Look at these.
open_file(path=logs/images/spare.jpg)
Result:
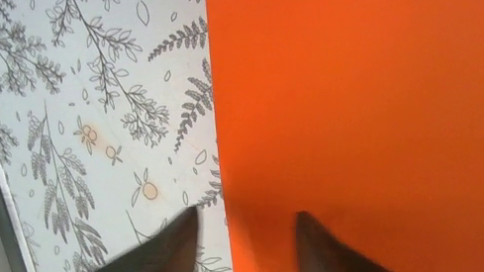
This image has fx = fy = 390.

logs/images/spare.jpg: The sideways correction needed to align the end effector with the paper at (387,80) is 5.3 centimetres right.
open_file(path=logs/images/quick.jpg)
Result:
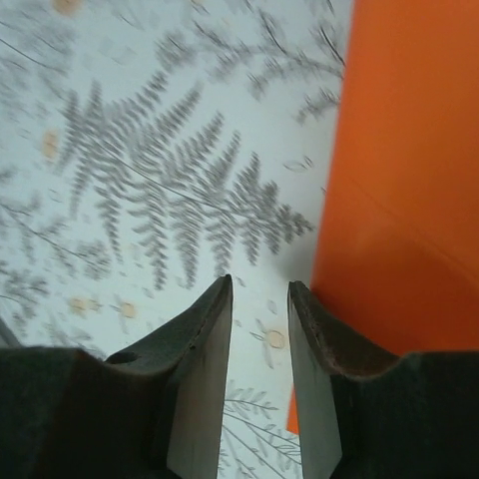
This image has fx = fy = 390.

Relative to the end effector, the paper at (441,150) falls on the right.
